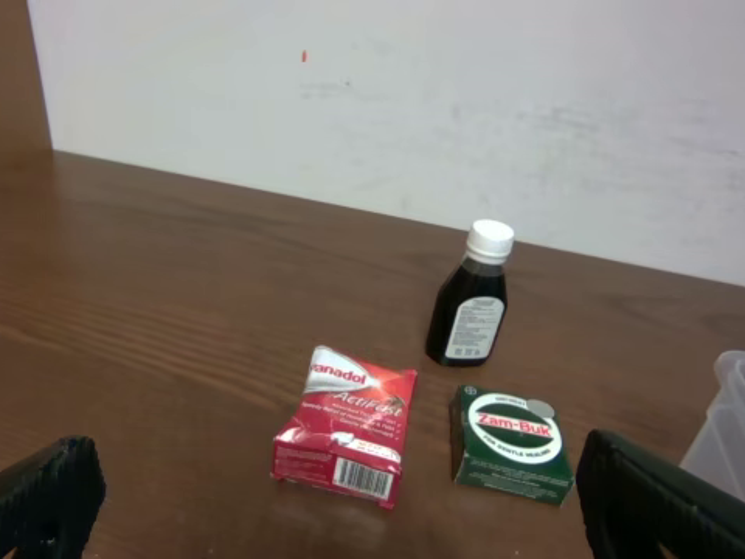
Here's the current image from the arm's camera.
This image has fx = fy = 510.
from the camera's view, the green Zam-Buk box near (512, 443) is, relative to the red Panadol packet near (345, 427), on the right.
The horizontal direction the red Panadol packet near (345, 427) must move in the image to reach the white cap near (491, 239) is right.
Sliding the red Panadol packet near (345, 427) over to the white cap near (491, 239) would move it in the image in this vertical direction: up.
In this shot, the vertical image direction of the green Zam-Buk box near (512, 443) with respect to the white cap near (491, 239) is down.
